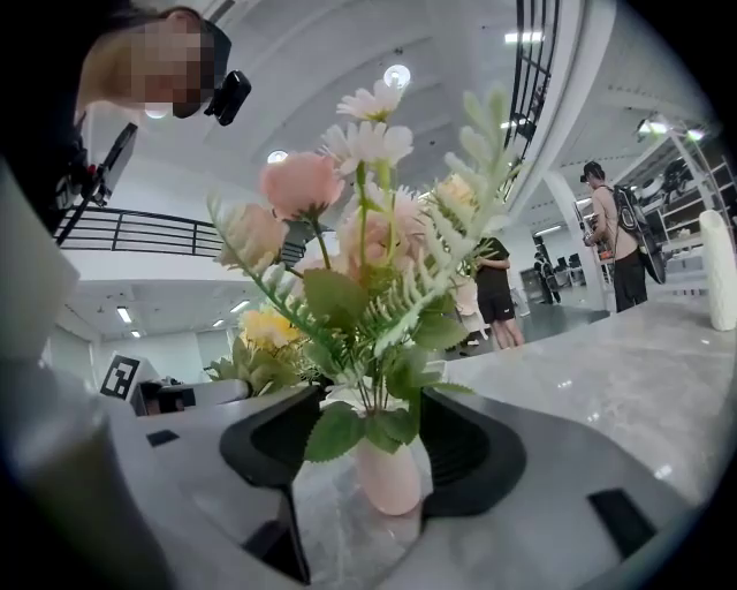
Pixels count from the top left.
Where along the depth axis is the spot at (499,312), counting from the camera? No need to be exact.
about 1.4 metres
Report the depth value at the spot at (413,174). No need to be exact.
about 4.8 metres
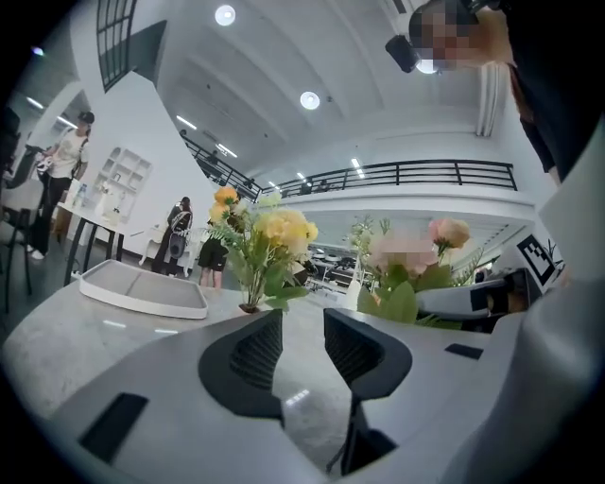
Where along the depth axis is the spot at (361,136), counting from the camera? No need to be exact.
about 3.5 metres
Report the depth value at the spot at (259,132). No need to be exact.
about 4.4 metres
